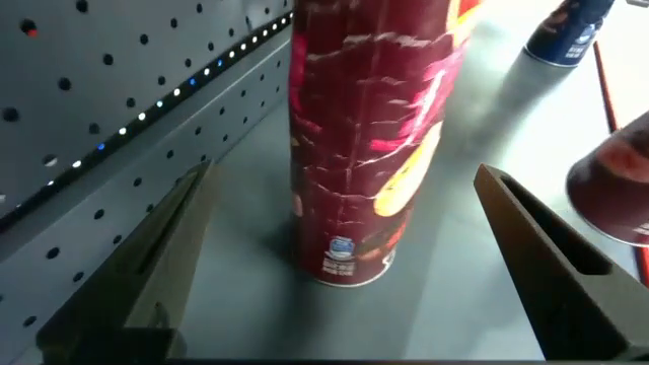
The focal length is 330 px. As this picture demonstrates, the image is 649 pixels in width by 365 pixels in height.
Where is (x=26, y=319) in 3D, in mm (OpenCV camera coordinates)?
(-136, 60, 154)

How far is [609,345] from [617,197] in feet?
0.554

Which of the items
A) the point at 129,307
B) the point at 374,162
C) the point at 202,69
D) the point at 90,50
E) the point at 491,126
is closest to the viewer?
the point at 129,307

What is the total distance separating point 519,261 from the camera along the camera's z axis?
0.317 ft

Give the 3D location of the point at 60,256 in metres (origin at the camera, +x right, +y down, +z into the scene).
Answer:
(-0.126, 0.032, 0.161)

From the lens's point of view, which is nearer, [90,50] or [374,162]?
[374,162]

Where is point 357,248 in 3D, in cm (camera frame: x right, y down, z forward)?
(1.7, 2.7, 15.5)

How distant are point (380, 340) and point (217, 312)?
3.49 inches

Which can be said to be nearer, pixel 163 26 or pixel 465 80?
pixel 163 26

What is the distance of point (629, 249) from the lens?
0.223m

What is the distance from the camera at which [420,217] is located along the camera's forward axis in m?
0.237

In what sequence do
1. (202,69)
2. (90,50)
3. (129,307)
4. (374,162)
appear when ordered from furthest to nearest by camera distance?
(202,69), (90,50), (374,162), (129,307)

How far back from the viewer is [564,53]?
1.247 feet

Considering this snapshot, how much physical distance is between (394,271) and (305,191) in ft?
0.328

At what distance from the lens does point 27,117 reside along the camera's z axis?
0.453 ft

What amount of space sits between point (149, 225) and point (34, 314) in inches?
4.79

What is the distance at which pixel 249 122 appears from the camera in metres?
0.275

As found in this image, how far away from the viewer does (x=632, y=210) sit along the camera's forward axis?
0.604 ft

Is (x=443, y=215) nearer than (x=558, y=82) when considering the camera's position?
Yes

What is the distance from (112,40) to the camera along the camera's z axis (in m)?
0.161

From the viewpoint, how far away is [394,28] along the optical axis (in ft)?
0.270

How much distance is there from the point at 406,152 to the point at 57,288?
0.177 m

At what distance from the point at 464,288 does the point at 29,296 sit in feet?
0.742
